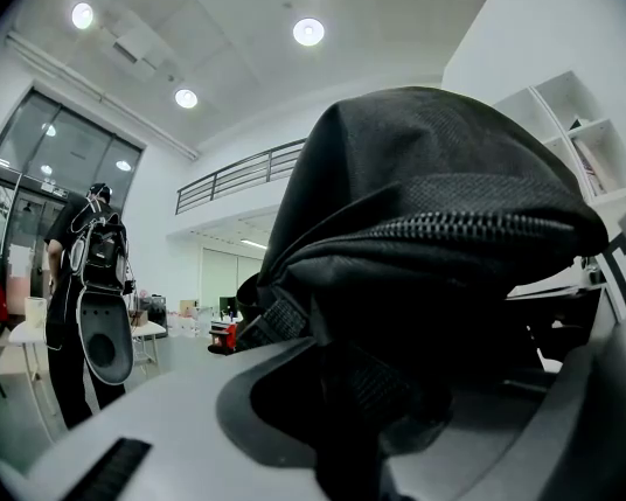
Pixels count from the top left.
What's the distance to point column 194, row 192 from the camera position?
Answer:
3.65 m
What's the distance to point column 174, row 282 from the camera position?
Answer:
3.59 m
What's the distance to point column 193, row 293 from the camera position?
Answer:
4.05 m
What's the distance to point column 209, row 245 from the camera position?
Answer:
4.49 m
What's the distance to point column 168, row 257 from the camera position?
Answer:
3.50 m
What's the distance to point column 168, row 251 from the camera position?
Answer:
3.51 m
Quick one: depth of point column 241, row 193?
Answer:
3.02 m
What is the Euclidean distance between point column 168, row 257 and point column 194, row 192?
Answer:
1.62 m
